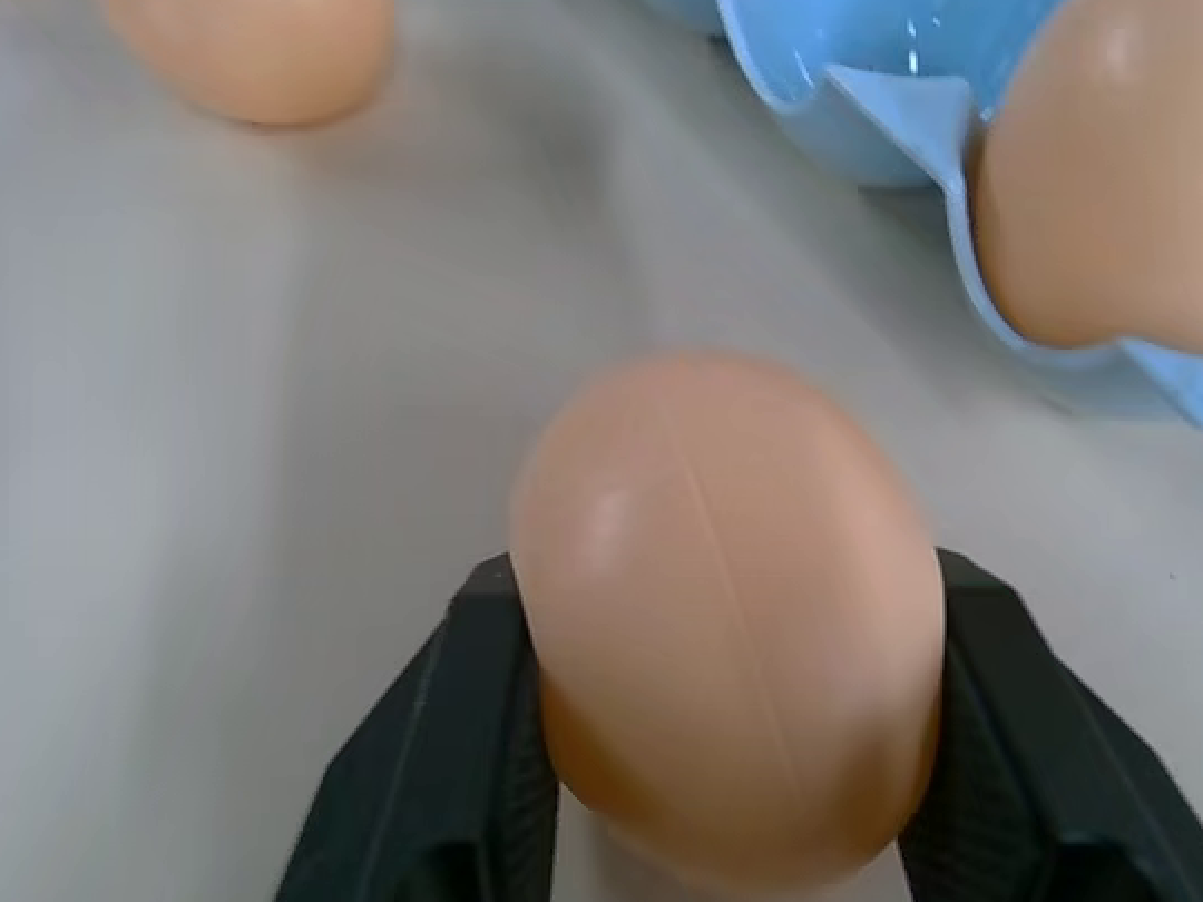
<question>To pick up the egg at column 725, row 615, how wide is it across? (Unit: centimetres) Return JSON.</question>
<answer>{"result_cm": 3.3}</answer>
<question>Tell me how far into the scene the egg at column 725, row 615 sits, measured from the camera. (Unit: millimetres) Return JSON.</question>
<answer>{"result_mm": 66}</answer>
